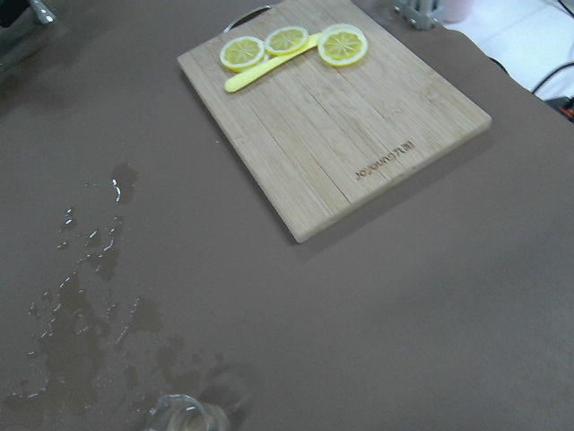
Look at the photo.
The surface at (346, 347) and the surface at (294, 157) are 20 cm apart.
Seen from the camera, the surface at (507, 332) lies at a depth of 35 cm.
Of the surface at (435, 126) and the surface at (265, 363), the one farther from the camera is the surface at (435, 126).
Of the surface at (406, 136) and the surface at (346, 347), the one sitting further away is the surface at (406, 136).
